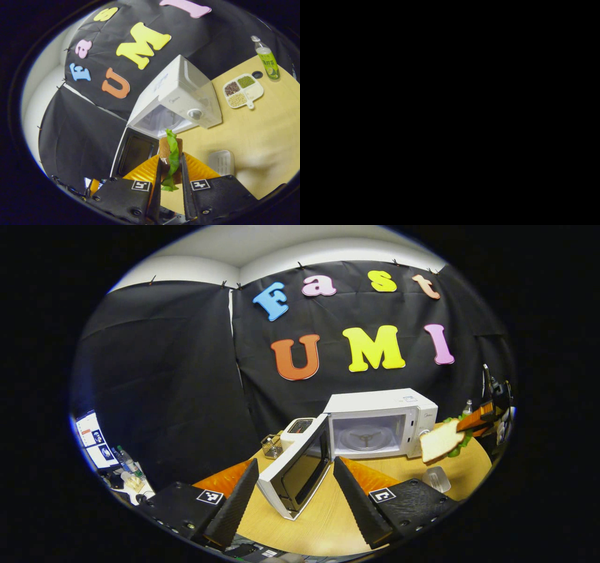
Between the sandwich at <171, 150> and the white divided tray at <243, 90>, how far is it?
(a) 66.5cm
(b) 114.0cm
(c) 38.8cm
(d) 195.5cm
(c) 38.8cm
Okay, how far behind the sandwich at <171, 150> does the white divided tray at <243, 90> sit?
(a) 13.3cm
(b) 7.3cm
(a) 13.3cm
ok so the spot at <225, 69> and the spot at <107, 170>, which one is further away from the camera in this shot
(a) the spot at <225, 69>
(b) the spot at <107, 170>
(b) the spot at <107, 170>
How far from the camera would you say the spot at <134, 41> is?
(a) 517.6cm
(b) 51.4cm
(c) 239.7cm
(d) 111.0cm
(b) 51.4cm
How far does the spot at <103, 152> lie from the point of view of this shot?
(a) 75.7cm
(b) 111.9cm
(b) 111.9cm
Tell me the distance from the viewpoint to the spot at <154, 165>.
(a) 6.2cm
(b) 3.7cm
(c) 10.4cm
(c) 10.4cm
For this image, determine the depth of the spot at <214, 124>.
(a) 30.7cm
(b) 56.1cm
(a) 30.7cm
The spot at <249, 113>: more than 50cm from the lens or not?
(a) Yes
(b) No
(b) No
